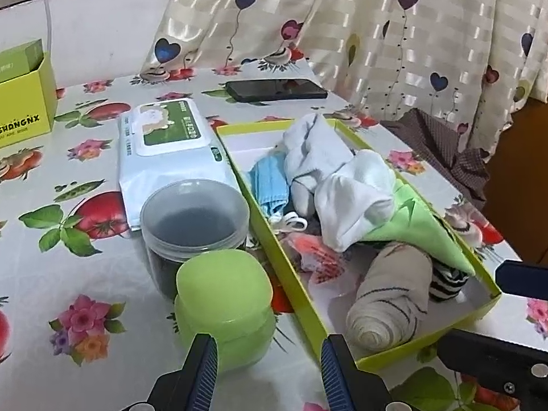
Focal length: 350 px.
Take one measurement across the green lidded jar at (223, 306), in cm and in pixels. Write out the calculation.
Physical size: about 6.9 cm
Opposite edges: (217, 250), (231, 371)
Size in pixels = sqrt((231 - 217)^2 + (371 - 250)^2) = 122 px
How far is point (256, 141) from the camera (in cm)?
38.2
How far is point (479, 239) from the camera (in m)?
0.320
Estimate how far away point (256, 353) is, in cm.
19.7
